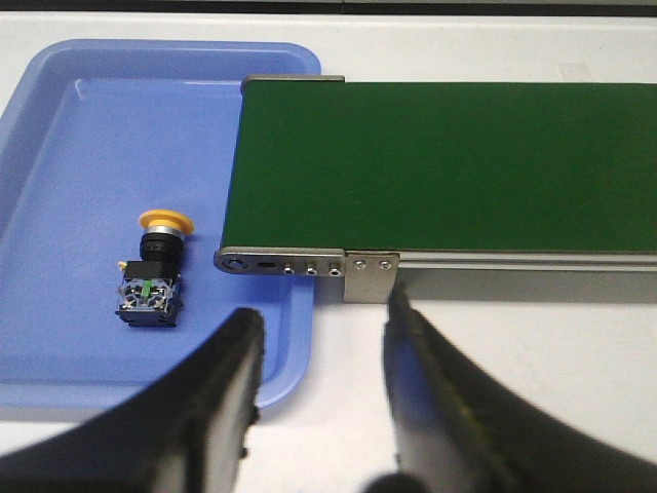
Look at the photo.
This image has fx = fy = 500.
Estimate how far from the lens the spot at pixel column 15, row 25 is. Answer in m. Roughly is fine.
0.53 meters
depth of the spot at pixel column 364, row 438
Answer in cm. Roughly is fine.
31 centimeters
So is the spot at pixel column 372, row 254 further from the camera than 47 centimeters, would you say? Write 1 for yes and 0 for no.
0
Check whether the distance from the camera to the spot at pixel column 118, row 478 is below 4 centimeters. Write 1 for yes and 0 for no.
0
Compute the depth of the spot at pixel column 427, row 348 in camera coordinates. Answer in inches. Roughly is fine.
4 inches
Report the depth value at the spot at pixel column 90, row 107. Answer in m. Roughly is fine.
0.46 meters
